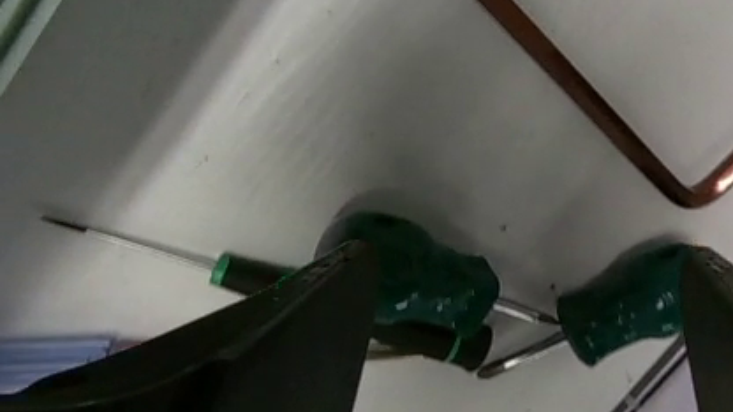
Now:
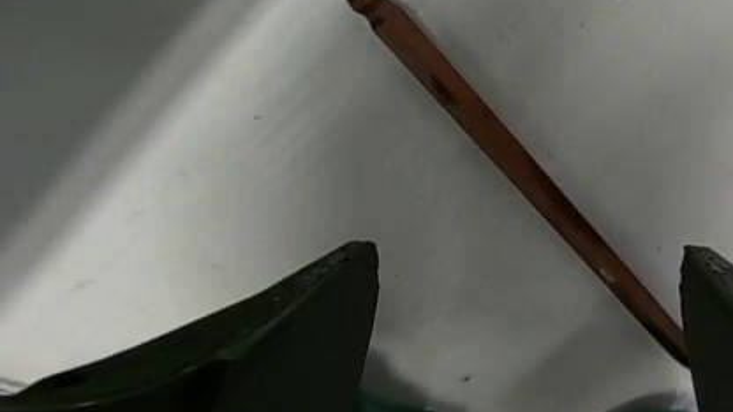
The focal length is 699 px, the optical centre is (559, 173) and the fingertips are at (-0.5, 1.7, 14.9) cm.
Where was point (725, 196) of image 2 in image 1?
[692, 57]
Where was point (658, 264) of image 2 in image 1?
[648, 117]
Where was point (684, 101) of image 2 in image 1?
out of view
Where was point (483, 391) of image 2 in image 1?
[520, 237]
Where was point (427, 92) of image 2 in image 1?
out of view
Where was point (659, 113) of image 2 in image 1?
out of view
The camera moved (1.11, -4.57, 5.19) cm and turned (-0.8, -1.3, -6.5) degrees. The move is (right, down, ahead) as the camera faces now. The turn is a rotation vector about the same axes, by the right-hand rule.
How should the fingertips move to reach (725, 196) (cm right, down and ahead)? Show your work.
Same point in image 1: (692, 57)
Lens distortion: small
Without the rotation = (692, 57) rotated by (0.8, 1.3, 6.5) degrees = (722, 63)
Shift in y = 63 - 196 = -133 px
Pixels from centre = 63 - 173 = -110 px
Depth = (focal length · move down - pixels from centre · move ahead) / shift = (699 · (-4.57) - (-110) · 5.19) / (-133) = (-3194.43 - (-570.9)) / (-133) = -2623.53 / (-133) = 19.7 cm
Right of the camera = (x - centre x) · depth / focal length = (725 - 559) · 19.7 / 699 = 4.7 cm
Down from the camera = (y - centre y) · depth / focal length = (196 - 173) · 19.7 / 699 = 0.6 cm
Offset = (right, down, depth) - fingertips = (4.7, 0.6, 19.7) - (-0.5, 1.7, 14.9) = (5.2, -1.1, 4.8) cm
Between the fingers? no
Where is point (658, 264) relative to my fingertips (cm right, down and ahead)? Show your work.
Same point in image 1: (648, 117)
Lens distortion: small
Without the rotation = (648, 117) rotated by (0.8, 1.3, 6.5) degrees = (671, 118)
Shift in y = 118 - 264 = -146 px
Pixels from centre = 118 - 173 = -55 px
Depth = (focal length · move down - pixels from centre · move ahead) / shift = (699 · (-4.57) - (-55) · 5.19) / (-146) = (-3194.43 - (-285.45)) / (-146) = -2908.98 / (-146) = 19.9 cm
Right of the camera = (x - centre x) · depth / focal length = (658 - 559) · 19.9 / 699 = 2.8 cm
Down from the camera = (y - centre y) · depth / focal length = (264 - 173) · 19.9 / 699 = 2.6 cm
Offset = (right, down, depth) - fingertips = (2.8, 2.6, 19.9) - (-0.5, 1.7, 14.9) = (3.3, 0.9, 5.0) cm
Between the fingers? no
